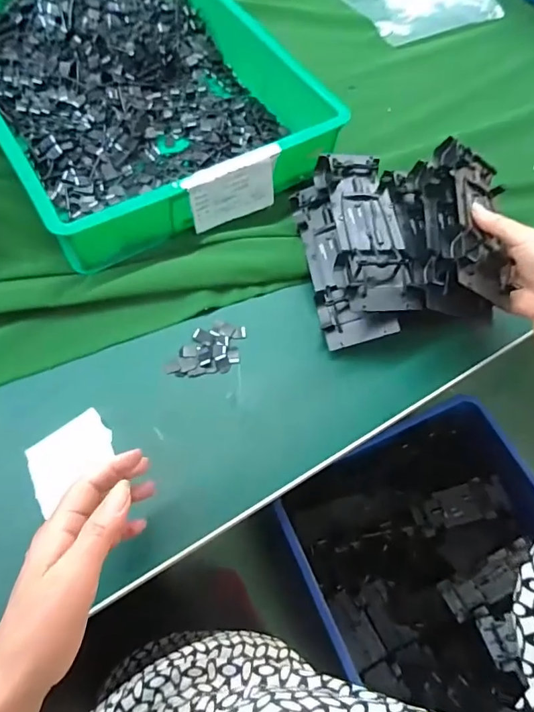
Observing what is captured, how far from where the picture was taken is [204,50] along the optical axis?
0.62 metres

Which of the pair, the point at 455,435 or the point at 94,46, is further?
the point at 455,435

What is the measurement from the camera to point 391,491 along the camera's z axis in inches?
35.15

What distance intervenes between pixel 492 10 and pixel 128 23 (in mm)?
613

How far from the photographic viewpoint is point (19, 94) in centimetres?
55.8

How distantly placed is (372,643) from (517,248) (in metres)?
0.79

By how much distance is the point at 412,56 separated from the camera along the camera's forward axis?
682mm

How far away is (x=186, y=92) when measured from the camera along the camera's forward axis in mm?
560

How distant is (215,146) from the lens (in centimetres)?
54.6

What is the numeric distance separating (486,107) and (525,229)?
31.8 cm

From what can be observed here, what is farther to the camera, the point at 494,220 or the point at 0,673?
the point at 494,220

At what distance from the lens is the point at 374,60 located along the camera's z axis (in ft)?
2.20

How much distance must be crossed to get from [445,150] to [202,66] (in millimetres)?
374

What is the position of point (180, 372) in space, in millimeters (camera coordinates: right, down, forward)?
(-88, 15, 440)

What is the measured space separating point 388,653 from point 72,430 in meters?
0.78

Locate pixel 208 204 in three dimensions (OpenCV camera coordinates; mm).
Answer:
(-64, -166, 467)

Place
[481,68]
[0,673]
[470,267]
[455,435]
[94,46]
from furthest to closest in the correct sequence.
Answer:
1. [455,435]
2. [481,68]
3. [94,46]
4. [470,267]
5. [0,673]

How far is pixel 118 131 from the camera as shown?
21.21 inches

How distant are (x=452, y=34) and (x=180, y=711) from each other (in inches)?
37.93

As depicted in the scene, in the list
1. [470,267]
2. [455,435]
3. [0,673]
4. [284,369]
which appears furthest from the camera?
[455,435]

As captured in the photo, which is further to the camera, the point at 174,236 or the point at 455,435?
the point at 455,435

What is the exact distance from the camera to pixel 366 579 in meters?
0.90

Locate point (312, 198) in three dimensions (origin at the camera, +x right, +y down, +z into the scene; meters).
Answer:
(0.051, -0.178, 0.488)
